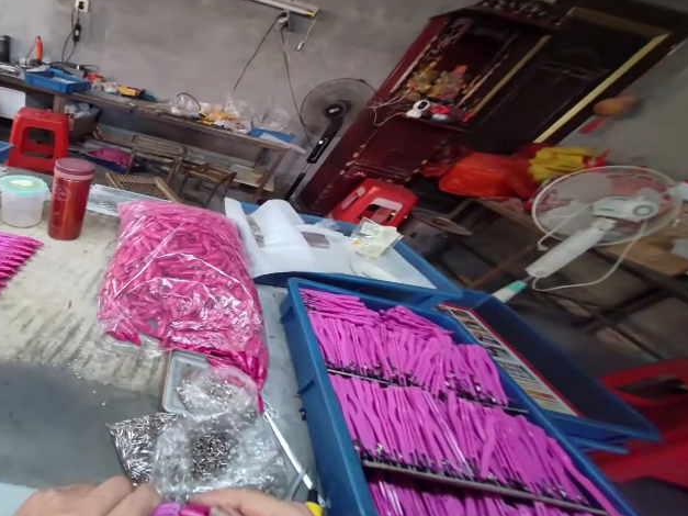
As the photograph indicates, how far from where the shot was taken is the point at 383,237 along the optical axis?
3.163 ft

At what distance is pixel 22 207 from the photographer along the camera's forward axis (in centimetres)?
41.1

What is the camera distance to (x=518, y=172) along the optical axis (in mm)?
2832

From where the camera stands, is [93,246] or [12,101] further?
[12,101]

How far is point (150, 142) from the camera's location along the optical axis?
183.5 cm

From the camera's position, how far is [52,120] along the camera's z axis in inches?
56.29

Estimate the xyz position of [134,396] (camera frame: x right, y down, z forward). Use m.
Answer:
(-0.212, 0.210, 0.342)

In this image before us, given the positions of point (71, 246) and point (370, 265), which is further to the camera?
point (370, 265)

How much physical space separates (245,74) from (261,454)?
9.298 feet

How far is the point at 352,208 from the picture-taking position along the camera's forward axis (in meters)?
2.711

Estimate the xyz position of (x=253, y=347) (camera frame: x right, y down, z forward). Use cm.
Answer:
(-11.0, 15.6, 46.3)

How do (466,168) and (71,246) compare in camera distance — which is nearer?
(71,246)

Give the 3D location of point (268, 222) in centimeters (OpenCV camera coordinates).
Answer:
(-14.6, -9.7, 75.4)

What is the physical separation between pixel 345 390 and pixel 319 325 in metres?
0.112

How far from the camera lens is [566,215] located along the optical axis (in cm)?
219.0

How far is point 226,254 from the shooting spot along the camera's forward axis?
526mm

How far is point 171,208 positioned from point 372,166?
2398mm

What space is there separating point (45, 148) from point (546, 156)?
11.449ft

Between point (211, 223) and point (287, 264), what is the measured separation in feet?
0.556

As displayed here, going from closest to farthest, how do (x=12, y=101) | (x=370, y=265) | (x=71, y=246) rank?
(x=71, y=246) → (x=370, y=265) → (x=12, y=101)

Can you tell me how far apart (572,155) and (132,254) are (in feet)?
10.243

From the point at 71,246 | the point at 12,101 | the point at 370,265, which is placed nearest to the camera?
the point at 71,246

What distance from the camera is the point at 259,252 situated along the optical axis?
638 millimetres
